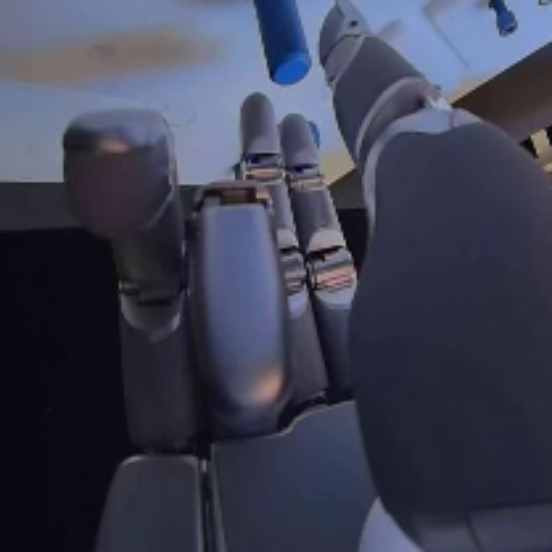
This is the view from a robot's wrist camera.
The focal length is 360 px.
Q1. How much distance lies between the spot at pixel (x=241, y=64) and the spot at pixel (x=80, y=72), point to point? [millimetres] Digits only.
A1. 85

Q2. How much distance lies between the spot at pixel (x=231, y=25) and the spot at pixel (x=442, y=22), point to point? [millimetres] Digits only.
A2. 131

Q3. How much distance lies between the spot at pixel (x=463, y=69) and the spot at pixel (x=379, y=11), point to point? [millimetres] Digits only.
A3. 124

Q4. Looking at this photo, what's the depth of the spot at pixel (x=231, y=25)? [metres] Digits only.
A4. 0.155

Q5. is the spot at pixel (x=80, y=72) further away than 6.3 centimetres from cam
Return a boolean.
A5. true

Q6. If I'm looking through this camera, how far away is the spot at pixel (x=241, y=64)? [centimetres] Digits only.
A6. 18.4

